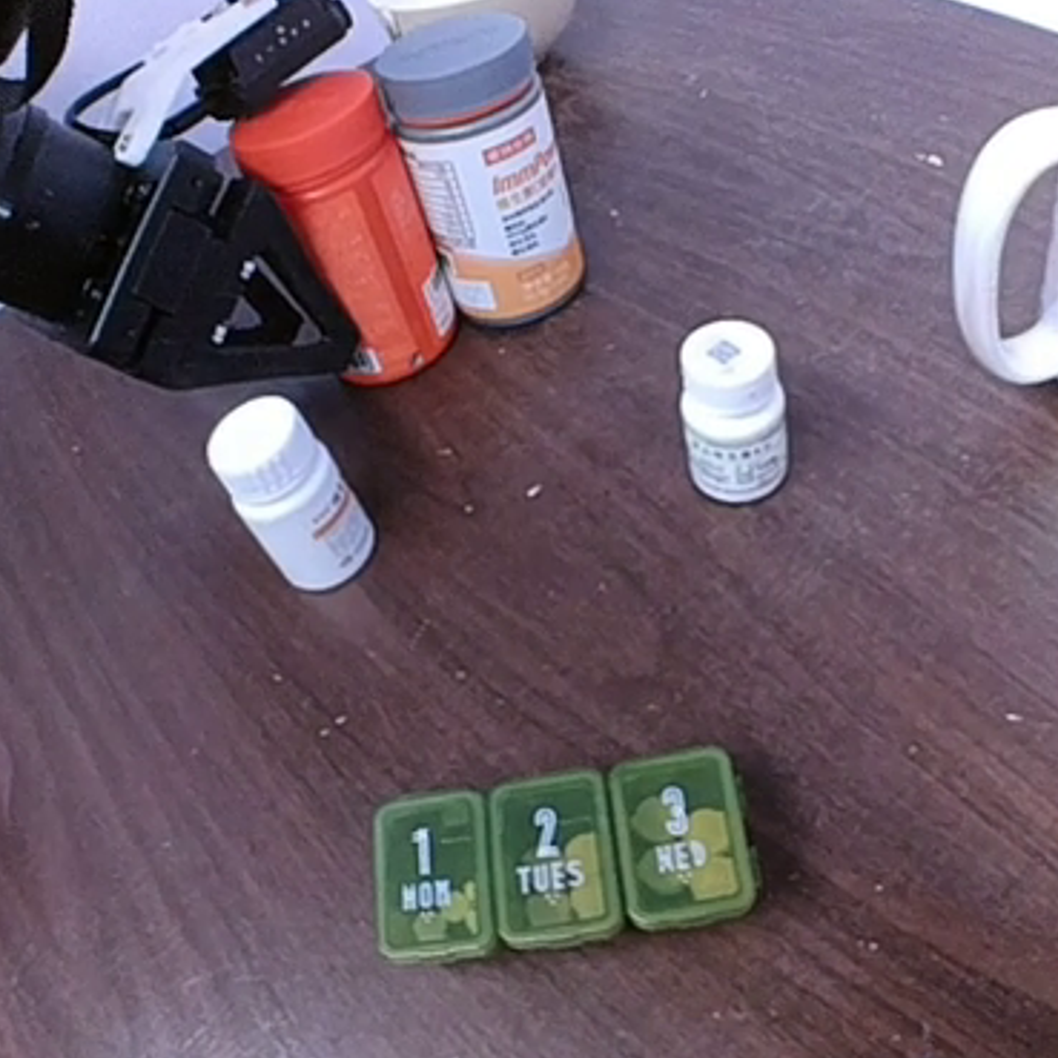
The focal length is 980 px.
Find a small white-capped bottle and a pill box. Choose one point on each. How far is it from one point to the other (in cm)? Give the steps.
Small white-capped bottle: pixel (288, 488), depth: about 25.9 cm
Pill box: pixel (689, 864), depth: about 20.8 cm
Gap across the image: about 14.3 cm
Depth gap = 25.9 - 20.8 = 5.1 cm
Distance = sqrt(gap across the image^2 + depth gap^2) = sqrt(14.3^2 + 5.1^2) = 15.2 cm
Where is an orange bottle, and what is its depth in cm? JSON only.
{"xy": [325, 153], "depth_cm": 26.4}
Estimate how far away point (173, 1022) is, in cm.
22.1
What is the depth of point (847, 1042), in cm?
20.4
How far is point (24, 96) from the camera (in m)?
0.192
